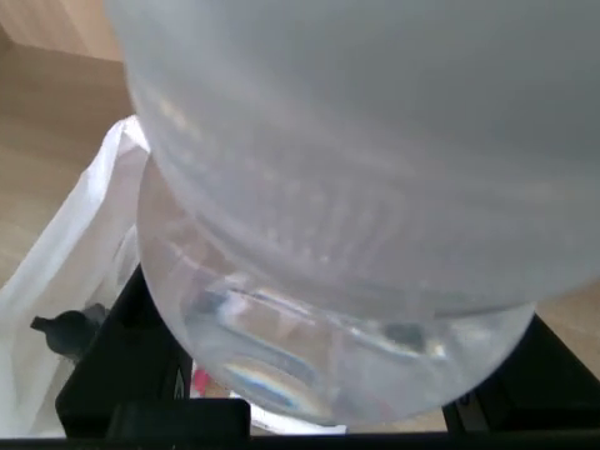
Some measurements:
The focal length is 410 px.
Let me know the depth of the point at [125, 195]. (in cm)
43 cm
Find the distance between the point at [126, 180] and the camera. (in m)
0.43 m
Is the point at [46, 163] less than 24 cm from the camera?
No
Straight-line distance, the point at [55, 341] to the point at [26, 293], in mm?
128 mm
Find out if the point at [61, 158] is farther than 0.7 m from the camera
No
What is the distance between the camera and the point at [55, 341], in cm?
28 cm
